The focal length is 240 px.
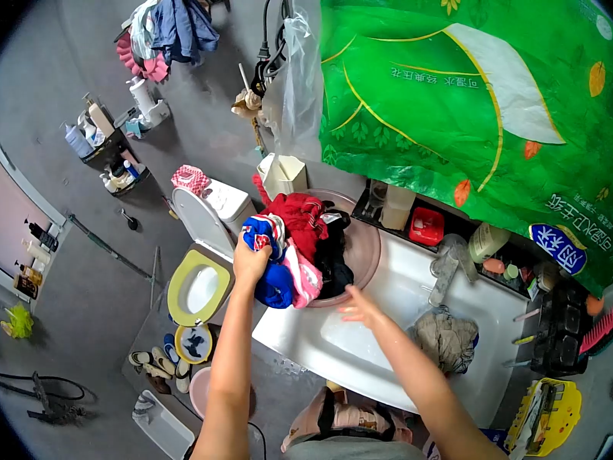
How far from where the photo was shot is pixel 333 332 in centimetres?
69.5

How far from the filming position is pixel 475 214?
1.027 feet

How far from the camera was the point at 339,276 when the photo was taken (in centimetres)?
60.5

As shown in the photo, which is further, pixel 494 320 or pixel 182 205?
pixel 182 205

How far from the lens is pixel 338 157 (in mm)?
373

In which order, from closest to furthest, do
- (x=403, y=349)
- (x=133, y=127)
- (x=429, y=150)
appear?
(x=429, y=150) → (x=403, y=349) → (x=133, y=127)

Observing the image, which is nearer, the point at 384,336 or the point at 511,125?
the point at 511,125

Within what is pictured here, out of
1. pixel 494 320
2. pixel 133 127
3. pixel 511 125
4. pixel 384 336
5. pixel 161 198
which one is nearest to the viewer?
pixel 511 125

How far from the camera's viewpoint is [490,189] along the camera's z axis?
27.8cm

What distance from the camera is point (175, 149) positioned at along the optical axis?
3.369 ft

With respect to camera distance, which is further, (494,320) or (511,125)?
(494,320)

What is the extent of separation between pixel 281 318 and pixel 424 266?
463 mm

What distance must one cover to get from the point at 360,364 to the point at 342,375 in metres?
0.067

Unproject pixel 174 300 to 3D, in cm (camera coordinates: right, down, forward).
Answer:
(-73.4, 38.5, 111.7)

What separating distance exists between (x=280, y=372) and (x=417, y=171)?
4.329ft

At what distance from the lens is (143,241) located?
1.292 metres

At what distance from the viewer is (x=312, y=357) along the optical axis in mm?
577

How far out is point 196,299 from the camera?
4.105 feet

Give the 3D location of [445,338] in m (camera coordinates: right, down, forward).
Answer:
(0.393, 0.309, 0.532)

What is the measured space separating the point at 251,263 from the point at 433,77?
41.9 cm

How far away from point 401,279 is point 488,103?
0.599 metres

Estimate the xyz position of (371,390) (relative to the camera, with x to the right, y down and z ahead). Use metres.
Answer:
(0.167, 0.420, 0.496)

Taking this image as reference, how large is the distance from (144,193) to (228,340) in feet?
3.630
